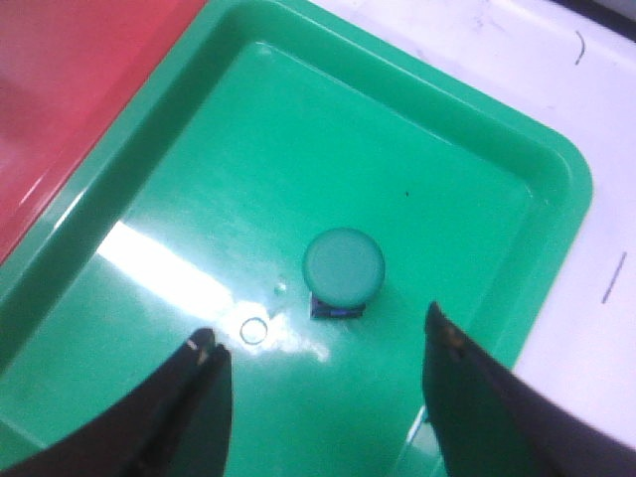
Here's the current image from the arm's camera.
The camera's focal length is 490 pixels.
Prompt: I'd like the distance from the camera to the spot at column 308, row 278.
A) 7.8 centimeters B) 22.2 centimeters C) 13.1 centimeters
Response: B

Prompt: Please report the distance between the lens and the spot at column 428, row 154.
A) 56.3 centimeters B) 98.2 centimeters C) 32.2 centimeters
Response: C

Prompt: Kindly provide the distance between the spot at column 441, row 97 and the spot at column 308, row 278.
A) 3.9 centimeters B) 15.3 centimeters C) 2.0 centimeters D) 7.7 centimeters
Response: B

